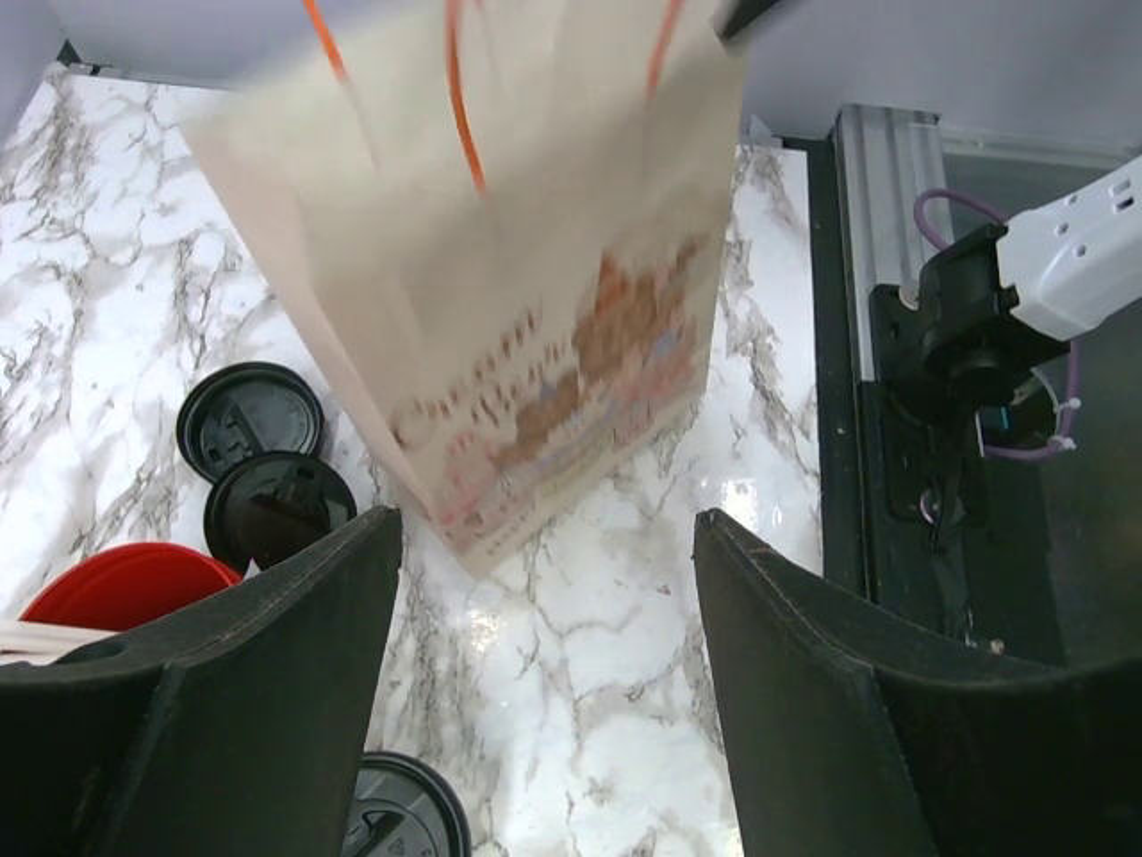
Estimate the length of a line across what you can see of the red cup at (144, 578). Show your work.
Physical span: about 7.4 cm
Endpoints: (40, 621), (204, 555)
Span in the image = sqrt((204 - 40)^2 + (621 - 555)^2) = 177 px
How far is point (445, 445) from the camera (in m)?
0.30
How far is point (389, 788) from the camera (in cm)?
30.9
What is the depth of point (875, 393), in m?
0.53
